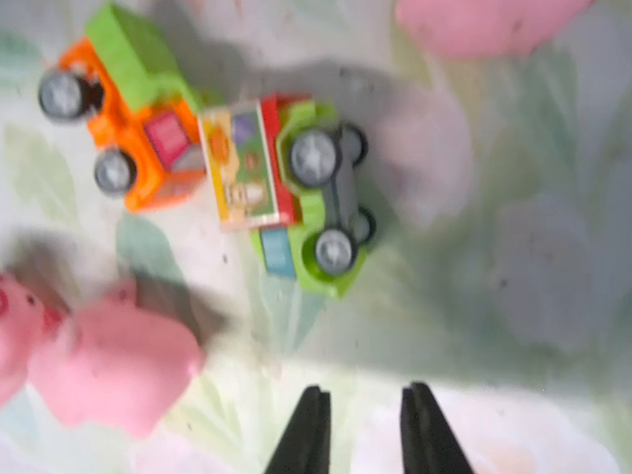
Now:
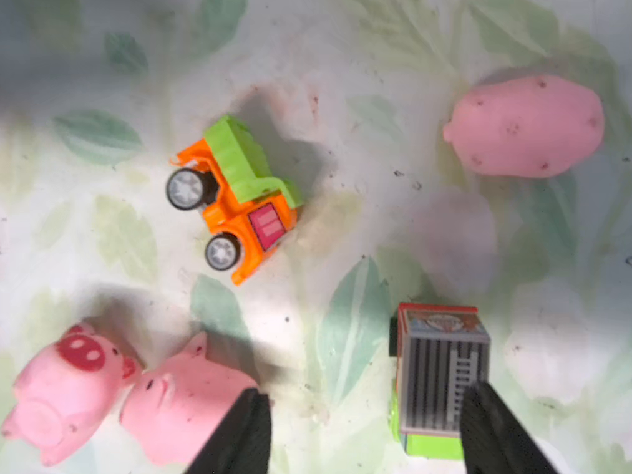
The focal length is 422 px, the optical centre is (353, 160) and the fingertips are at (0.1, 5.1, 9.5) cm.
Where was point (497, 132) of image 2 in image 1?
out of view
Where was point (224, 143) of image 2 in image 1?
[108, 37]
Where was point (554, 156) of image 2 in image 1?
[530, 12]
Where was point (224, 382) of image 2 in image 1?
[146, 331]
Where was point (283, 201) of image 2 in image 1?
[185, 107]
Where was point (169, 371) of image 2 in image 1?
[76, 319]
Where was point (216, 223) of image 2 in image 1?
[104, 137]
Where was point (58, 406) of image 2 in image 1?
out of view
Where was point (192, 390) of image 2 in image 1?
[102, 339]
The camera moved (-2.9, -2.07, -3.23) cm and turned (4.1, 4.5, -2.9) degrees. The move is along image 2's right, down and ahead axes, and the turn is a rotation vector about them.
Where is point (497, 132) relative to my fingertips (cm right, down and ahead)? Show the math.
Match in image 1: out of view, so can't triangulate
Depth by eye ≈ 13.3 cm
Right of the camera = (x - centre x) * depth / focal length = (497 - 353) * 13.3 / 422 = 4.5 cm
Down from the camera = (y - centre y) * depth / focal length = (132 - 160) * 13.3 / 422 = -0.9 cm
From the fingertips = (right, down, depth) - fingertips = (4.5, -0.9, 13.3) - (0.1, 5.1, 9.5) = (4.4, -6.0, 3.8) cm
Between the fingers? no
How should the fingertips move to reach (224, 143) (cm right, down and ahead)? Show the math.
Match in image 1: (108, 37)
Lens distortion: small
Without the rotation = (108, 37) rotated by (-4.1, -4.5, 2.9) degrees = (73, 51)
Parallax in x = 73 - 224 = -151 px
Pixels from centre = 73 - 353 = -280 px
Depth = (focal length * move right - pixels from centre * move ahead) / parallax = (422 * (-2.9) - (-280) * (-3.23)) / (-151) = (-1223.8 - 904.4) / (-151) = -2128.2 / (-151) = 14.1 cm
Right of the camera = (x - centre x) * depth / focal length = (224 - 353) * 14.1 / 422 = -4.3 cm
Down from the camera = (y - centre y) * depth / focal length = (143 - 160) * 14.1 / 422 = -0.6 cm
From the fingertips = (right, down, depth) - fingertips = (-4.3, -0.6, 14.1) - (0.1, 5.1, 9.5) = (-4.4, -5.7, 4.6) cm
Between the fingers? no
